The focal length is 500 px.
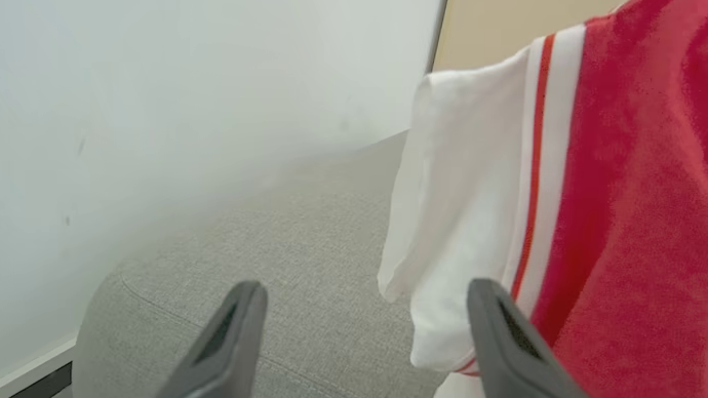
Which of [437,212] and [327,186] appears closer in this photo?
[437,212]

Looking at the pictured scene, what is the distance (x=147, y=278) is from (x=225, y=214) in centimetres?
11.4

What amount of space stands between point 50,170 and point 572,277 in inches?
24.00

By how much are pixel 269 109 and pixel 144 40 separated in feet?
1.017

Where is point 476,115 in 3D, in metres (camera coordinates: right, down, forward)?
(0.049, -0.033, 0.203)

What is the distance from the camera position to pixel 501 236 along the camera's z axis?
0.205 m

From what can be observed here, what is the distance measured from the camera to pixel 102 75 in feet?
2.056

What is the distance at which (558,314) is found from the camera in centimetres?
19.1

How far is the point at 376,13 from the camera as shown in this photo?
1.207 meters

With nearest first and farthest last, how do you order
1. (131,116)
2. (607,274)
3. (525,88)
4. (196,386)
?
1. (196,386)
2. (607,274)
3. (525,88)
4. (131,116)

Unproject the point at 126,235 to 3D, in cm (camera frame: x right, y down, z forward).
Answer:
(-33.4, 5.4, 73.1)

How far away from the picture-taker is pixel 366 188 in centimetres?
60.3

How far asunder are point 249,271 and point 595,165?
1.028 feet

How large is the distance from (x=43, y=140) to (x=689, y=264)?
63.6 cm

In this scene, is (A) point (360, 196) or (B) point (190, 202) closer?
(A) point (360, 196)

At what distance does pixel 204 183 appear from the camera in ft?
2.792

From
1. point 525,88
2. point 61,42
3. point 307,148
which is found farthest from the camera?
point 307,148

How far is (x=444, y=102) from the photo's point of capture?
20.2cm

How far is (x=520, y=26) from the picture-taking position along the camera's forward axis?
141.1cm

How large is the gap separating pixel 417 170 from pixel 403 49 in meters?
1.272

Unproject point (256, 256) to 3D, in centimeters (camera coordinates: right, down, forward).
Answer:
(-8.8, 5.3, 44.8)

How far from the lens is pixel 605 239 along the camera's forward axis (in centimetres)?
17.9

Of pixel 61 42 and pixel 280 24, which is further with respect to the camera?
pixel 280 24
